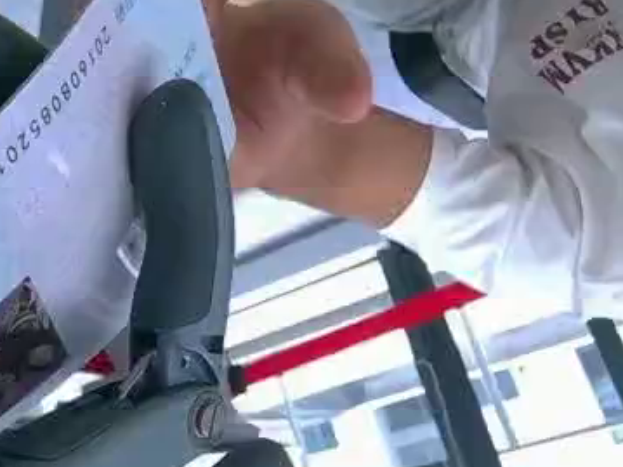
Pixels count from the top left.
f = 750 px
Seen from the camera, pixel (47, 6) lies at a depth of 1.303 meters.
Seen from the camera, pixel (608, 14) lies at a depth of 0.735 meters.
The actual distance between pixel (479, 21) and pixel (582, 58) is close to 0.139 meters.
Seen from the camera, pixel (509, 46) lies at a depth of 0.787 meters.
